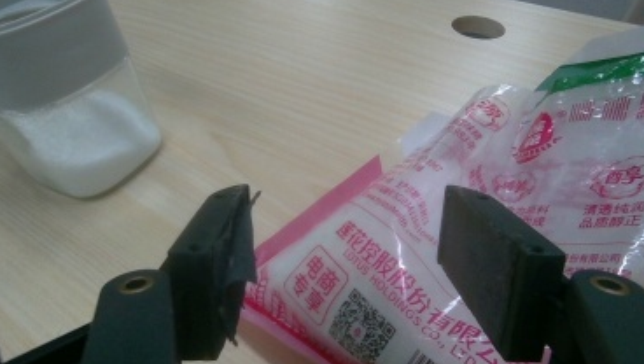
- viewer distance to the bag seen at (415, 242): 138 mm
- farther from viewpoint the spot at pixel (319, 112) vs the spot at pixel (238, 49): the spot at pixel (238, 49)
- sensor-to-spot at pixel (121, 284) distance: 63 mm
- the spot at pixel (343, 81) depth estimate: 309 mm
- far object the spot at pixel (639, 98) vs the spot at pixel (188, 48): the spot at pixel (188, 48)
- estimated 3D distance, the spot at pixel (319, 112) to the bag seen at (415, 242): 164 mm
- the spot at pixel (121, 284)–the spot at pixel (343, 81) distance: 270 mm
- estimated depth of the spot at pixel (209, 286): 66 mm
